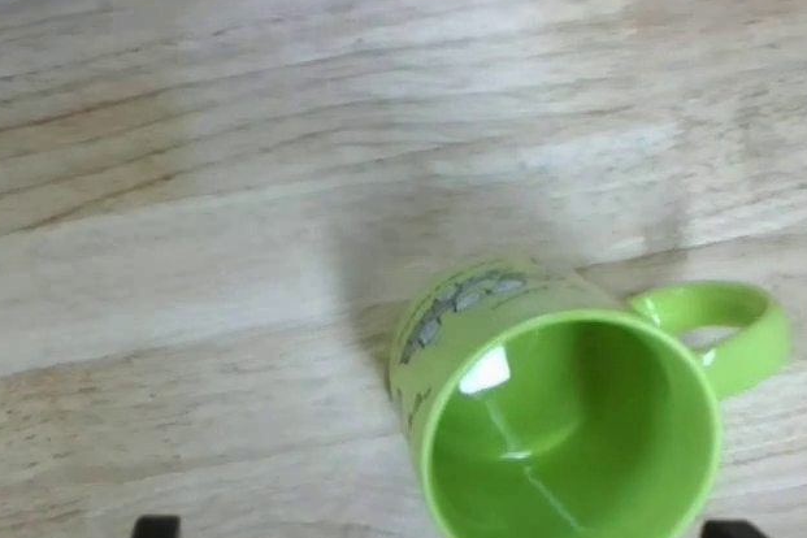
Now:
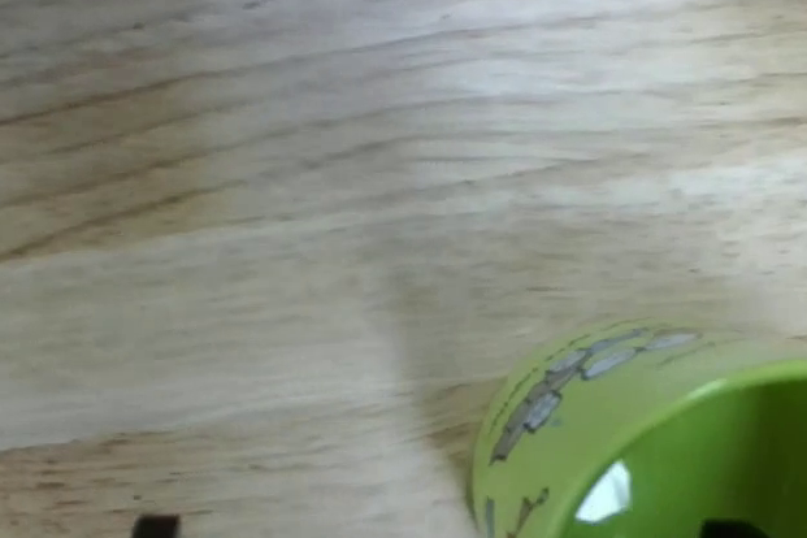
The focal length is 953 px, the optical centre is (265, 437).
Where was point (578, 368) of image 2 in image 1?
[452, 302]
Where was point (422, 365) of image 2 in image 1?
[351, 291]
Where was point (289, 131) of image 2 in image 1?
[250, 127]
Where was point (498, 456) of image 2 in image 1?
[403, 360]
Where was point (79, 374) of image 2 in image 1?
[104, 308]
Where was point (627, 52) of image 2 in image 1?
[486, 65]
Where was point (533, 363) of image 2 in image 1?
[427, 290]
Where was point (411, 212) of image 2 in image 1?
[339, 183]
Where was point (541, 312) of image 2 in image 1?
[432, 250]
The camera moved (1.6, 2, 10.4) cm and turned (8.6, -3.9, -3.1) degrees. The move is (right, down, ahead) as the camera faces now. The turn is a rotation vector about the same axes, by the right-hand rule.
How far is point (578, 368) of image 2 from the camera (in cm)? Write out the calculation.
Match in image 1: (452, 302)
Lens distortion: small
With the camera's turn undone = (452, 302) rotated by (-8.6, 3.9, 3.1) degrees = (522, 457)
Shift in y = 457 - 368 = 89 px
Pixels from centre = 457 - 437 = 20 px
Depth = (focal length * move down - pixels from centre * move ahead) / shift = (953 * 2 - 20 * 10.4) / 89 = (1906 - 208) / 89 = 1698 / 89 = 19.1 cm
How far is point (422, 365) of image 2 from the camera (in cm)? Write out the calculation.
Match in image 1: (351, 291)
Lens distortion: small
With the camera's turn undone = (351, 291) rotated by (-8.6, 3.9, 3.1) degrees = (420, 441)
Shift in y = 441 - 365 = 76 px
Pixels from centre = 441 - 437 = 4 px
Depth = (focal length * move down - pixels from centre * move ahead) / shift = (953 * 2 - 4 * 10.4) / 76 = (1906 - 41.6) / 76 = 1864.4 / 76 = 24.5 cm
